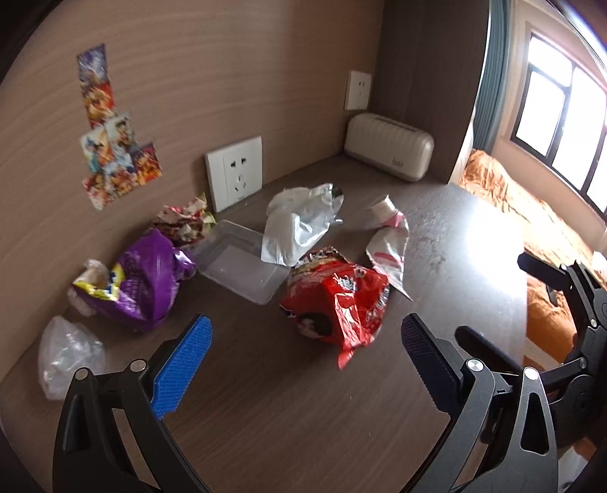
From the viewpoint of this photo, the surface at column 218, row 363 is 16.4 centimeters away.
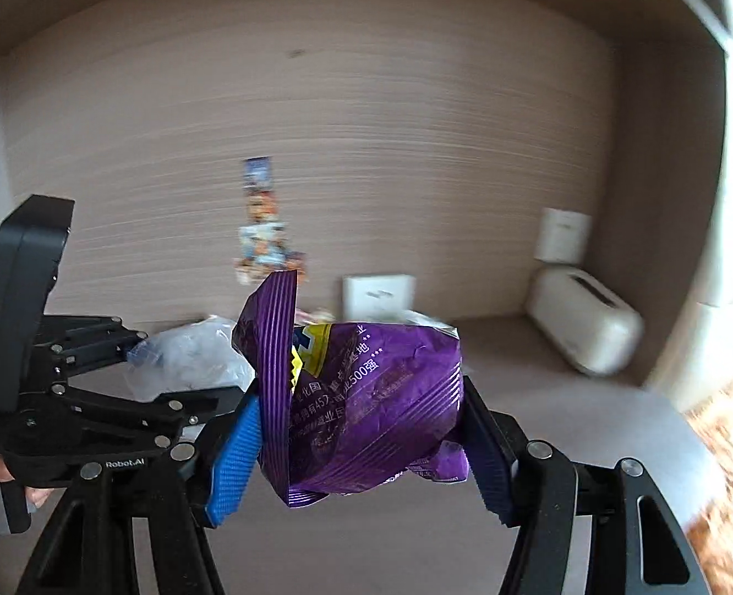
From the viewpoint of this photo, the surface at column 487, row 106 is 36.6 centimeters away.
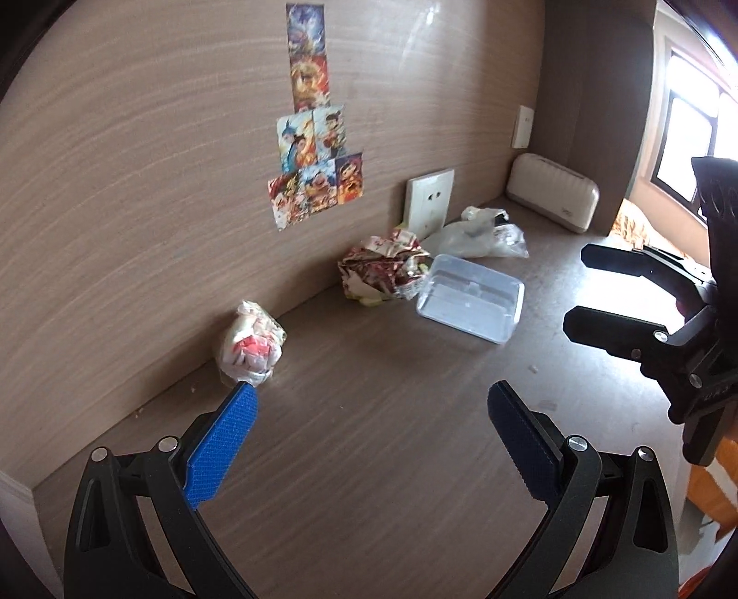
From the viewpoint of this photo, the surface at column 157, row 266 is 13.6 centimeters away.
